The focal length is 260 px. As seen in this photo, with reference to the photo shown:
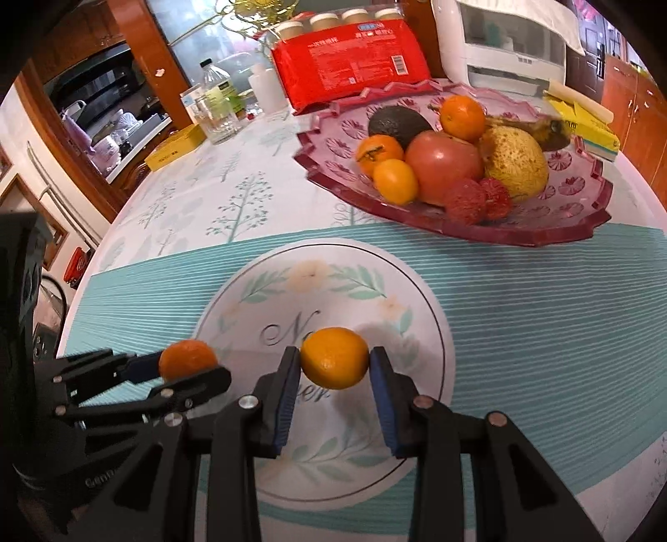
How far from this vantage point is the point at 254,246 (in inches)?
9.24

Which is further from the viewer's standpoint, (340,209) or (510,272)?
(340,209)

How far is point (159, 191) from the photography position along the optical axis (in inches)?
16.12

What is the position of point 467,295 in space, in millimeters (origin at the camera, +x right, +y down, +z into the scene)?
(92, 6, 159)

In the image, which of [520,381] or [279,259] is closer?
[520,381]

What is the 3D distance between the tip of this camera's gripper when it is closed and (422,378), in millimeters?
57

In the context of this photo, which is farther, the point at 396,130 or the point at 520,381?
the point at 396,130

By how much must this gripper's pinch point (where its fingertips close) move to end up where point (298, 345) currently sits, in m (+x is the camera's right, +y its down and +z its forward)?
(-0.026, 0.004, 0.042)

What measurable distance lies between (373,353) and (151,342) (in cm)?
22.8

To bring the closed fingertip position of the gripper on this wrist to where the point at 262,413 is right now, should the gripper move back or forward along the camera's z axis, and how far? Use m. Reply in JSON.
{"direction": "back", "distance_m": 0.053}

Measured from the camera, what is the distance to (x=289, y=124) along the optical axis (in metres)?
0.390

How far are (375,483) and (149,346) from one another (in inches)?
9.43

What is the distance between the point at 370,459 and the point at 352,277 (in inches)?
4.97

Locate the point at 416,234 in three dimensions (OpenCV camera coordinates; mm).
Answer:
(66, -43, 196)

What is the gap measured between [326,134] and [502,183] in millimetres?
160

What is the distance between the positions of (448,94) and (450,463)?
352 mm

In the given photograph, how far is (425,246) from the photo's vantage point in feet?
0.617

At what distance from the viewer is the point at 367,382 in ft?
0.485

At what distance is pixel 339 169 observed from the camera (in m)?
0.191

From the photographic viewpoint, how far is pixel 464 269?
0.556ft

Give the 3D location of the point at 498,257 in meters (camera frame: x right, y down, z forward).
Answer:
(0.127, -0.023, 0.167)

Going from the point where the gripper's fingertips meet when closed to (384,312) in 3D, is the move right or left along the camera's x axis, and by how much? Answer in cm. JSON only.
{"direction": "right", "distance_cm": 3.2}

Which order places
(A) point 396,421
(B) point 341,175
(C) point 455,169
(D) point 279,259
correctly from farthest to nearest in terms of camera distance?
(D) point 279,259, (B) point 341,175, (C) point 455,169, (A) point 396,421

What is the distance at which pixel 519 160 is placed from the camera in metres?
0.136

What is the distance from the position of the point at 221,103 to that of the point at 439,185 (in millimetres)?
572

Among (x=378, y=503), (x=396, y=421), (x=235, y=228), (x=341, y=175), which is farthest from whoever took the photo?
(x=235, y=228)

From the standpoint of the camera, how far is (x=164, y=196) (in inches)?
15.13
